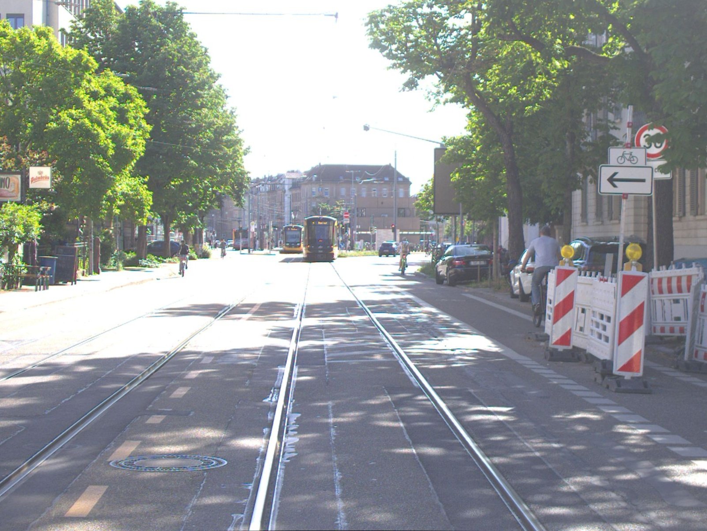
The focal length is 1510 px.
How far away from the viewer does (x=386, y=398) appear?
47.7 ft

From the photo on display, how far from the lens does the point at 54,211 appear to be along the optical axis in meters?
49.8

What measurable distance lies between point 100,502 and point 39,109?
174 ft

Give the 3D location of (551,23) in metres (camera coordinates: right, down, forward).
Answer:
(3.53, -4.28, 27.02)

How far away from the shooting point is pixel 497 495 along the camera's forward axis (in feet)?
30.0

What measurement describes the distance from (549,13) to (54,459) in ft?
61.1

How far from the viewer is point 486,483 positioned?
9.58m

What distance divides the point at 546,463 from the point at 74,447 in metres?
3.44

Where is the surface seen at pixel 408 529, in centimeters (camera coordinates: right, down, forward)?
(29, 139, 804)

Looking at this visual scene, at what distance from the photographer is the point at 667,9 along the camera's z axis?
20476 mm

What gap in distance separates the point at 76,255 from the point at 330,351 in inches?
1407

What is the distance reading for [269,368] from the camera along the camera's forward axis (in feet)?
58.1

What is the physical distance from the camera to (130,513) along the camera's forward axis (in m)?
8.36

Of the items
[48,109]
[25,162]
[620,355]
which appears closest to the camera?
[620,355]

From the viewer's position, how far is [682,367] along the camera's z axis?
19.4 meters

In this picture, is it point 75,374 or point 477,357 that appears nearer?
point 75,374

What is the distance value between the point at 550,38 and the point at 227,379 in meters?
13.6

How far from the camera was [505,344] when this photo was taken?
885 inches

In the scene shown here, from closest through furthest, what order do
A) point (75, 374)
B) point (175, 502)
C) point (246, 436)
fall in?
point (175, 502) → point (246, 436) → point (75, 374)

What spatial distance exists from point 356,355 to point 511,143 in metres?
28.0

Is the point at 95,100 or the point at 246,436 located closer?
the point at 246,436

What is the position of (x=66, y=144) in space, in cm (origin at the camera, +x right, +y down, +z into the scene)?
(-1092, -457, 5746)

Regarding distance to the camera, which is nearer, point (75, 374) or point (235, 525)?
point (235, 525)
